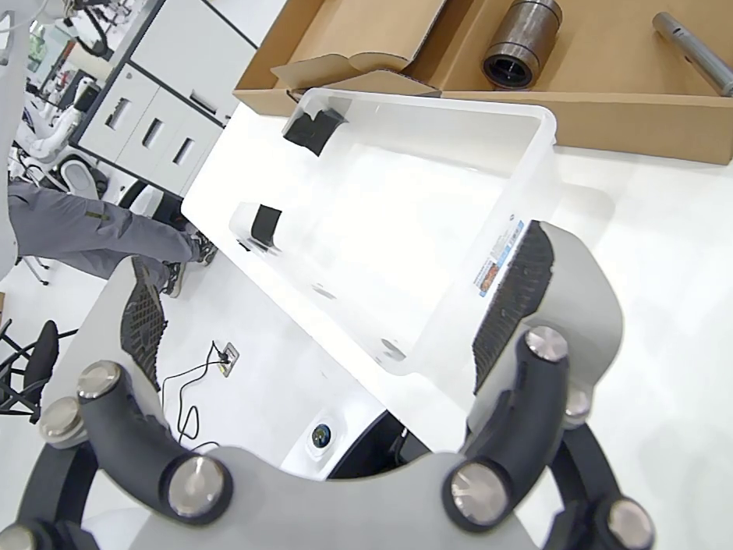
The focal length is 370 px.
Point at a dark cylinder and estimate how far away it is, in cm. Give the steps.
Pixel: (523, 40)
Edge pixels: (497, 29), (549, 55)
Span in the image = sqrt((549 - 497)**2 + (55 - 29)**2) = 58 px
Real span ~ 5.6 cm
Depth = focal length * real span / span in the image = 370 * 5.6 / 58 = 35.7 cm
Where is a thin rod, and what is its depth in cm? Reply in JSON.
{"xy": [700, 53], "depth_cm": 23.6}
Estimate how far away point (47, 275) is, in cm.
409.9
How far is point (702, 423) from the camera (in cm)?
19.8
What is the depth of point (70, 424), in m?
0.070
